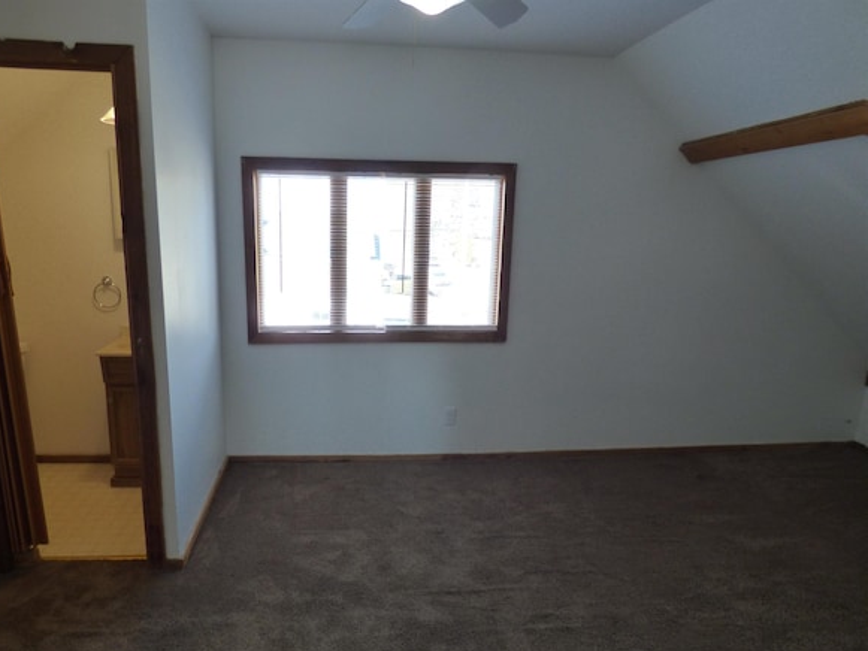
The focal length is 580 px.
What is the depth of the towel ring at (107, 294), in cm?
374.0
